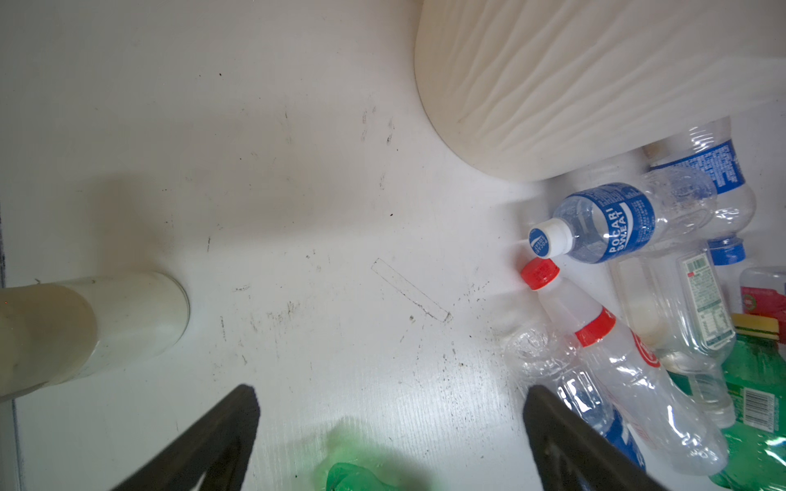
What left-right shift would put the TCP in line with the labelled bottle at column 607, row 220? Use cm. Roughly 17.5 cm right.
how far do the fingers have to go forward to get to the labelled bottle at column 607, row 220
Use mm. Close to 144 mm.
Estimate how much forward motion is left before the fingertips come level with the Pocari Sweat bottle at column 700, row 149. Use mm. Estimated 208 mm.
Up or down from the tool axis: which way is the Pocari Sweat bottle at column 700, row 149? The gripper should go up.
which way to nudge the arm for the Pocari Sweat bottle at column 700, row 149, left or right Right.
